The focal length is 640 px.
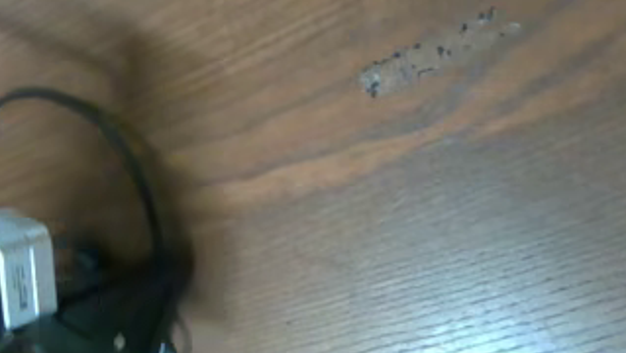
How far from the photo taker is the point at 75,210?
1.345 ft

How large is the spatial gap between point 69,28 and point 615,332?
0.348m

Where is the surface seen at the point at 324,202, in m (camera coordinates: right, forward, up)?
(0.007, 0.340, -0.014)

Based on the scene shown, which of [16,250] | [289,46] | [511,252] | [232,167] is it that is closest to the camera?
[16,250]

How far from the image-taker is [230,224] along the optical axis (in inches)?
14.37

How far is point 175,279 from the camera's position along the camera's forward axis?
1.230ft

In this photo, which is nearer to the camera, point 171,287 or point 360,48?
point 360,48

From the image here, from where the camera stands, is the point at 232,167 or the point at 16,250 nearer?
the point at 16,250

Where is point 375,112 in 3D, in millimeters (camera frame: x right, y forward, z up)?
(32, 322, 32)

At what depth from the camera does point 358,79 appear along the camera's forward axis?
0.323 meters

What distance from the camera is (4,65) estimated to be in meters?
0.420

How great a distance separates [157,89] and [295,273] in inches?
5.24

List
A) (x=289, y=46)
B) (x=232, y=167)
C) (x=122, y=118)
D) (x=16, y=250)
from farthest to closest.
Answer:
(x=122, y=118)
(x=232, y=167)
(x=289, y=46)
(x=16, y=250)

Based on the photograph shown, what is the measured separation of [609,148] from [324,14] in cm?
15.3

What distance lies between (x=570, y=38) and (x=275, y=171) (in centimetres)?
16.4

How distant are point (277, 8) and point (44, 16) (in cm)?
16.2

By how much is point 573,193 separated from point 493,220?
39 mm

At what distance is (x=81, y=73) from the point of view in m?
0.395

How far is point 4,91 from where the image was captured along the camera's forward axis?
0.422 m

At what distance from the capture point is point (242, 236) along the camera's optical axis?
14.29 inches

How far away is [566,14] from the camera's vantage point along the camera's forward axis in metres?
0.280

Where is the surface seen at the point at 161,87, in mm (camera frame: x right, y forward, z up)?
(-87, 372, 52)

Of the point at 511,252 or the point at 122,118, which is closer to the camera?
the point at 511,252
